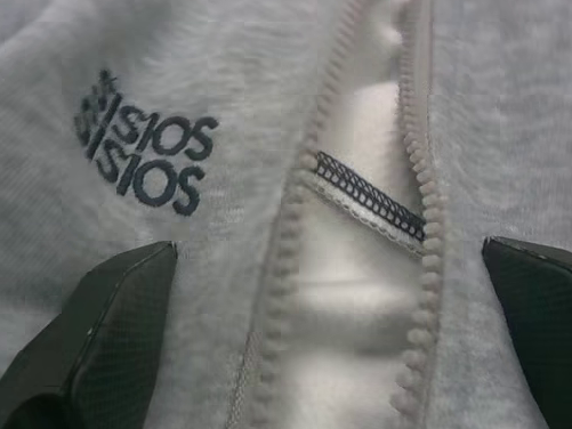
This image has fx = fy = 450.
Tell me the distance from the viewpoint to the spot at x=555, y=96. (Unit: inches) About 4.8 in
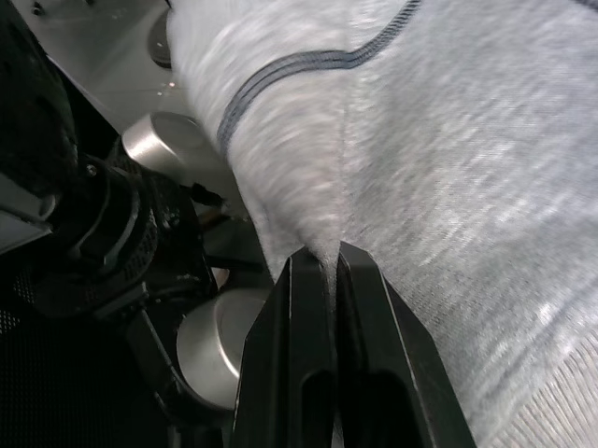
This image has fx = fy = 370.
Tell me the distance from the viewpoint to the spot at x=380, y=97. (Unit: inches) About 4.8 in
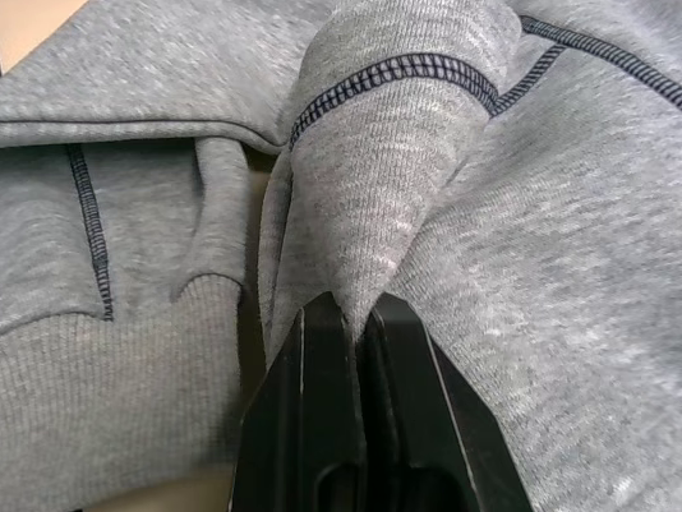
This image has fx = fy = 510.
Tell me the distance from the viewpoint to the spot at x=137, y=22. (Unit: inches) About 6.9 in
